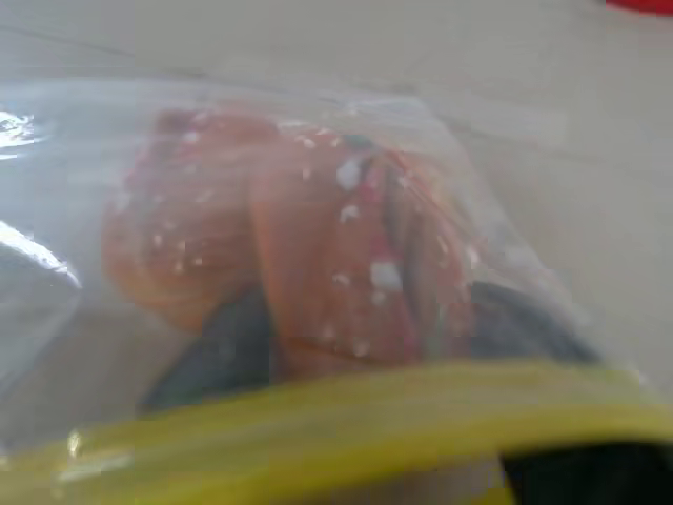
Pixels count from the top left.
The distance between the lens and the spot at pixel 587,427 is 3.9in.
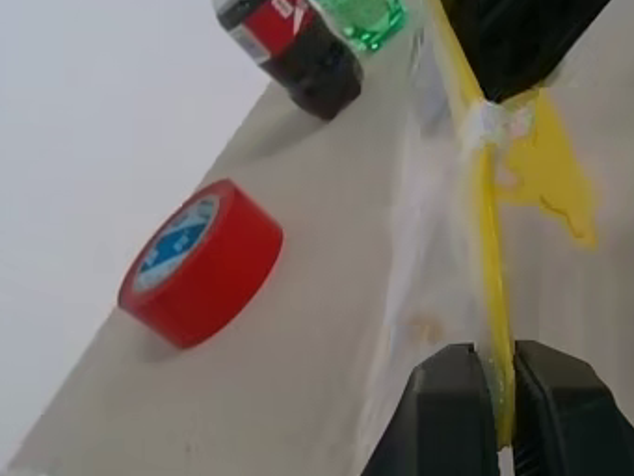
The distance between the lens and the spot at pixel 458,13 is 5.4in.
